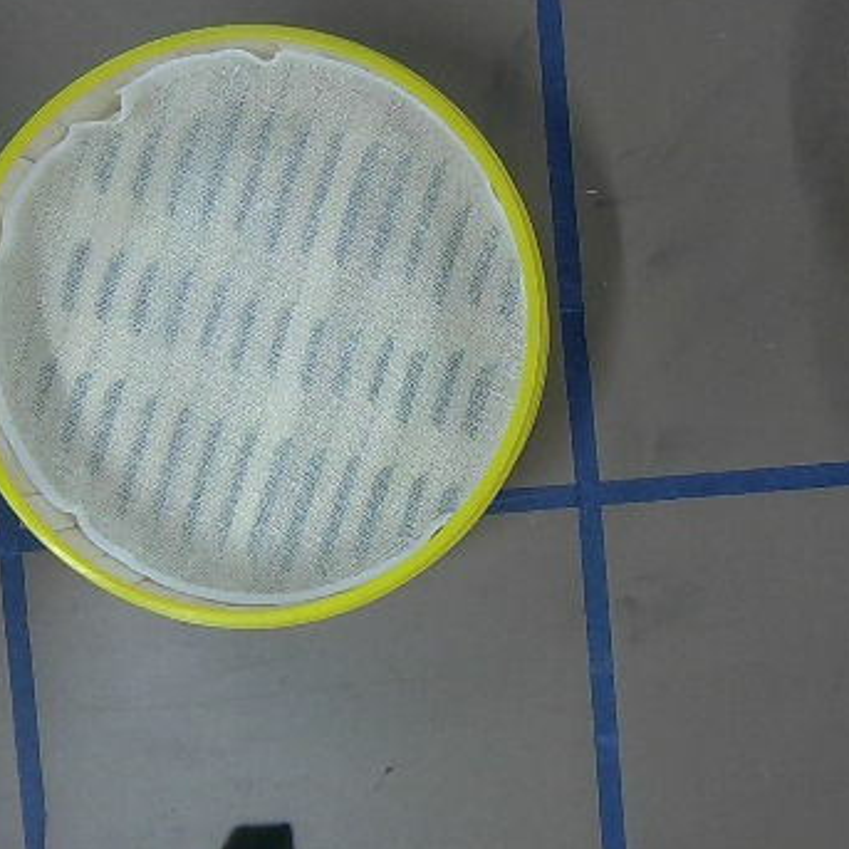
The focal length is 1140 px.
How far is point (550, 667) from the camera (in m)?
0.48
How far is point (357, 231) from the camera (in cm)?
43.5
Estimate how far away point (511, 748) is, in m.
0.48
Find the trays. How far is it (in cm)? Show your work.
Position in the image: (253, 323)
Edges: (0, 492), (498, 159)
Size in pixels = √((498 - 0)² + (492 - 159)²) = 599 px
Actual size ≈ 21.7 cm
Depth = focal length · actual size / size in pixels = 1140 · 21.7 / 599 = 41.3 cm
